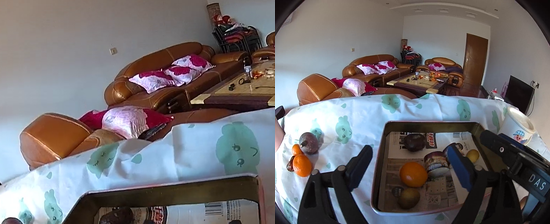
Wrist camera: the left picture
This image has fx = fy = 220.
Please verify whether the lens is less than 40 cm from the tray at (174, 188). yes
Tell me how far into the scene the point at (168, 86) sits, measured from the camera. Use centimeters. The camera is 242 cm from the point at (168, 86).
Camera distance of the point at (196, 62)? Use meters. That's 2.95 m.
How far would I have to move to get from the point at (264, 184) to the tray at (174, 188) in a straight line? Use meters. 0.09 m
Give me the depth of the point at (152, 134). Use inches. 58 in from the camera.
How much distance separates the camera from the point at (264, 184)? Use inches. Maybe 7 in.
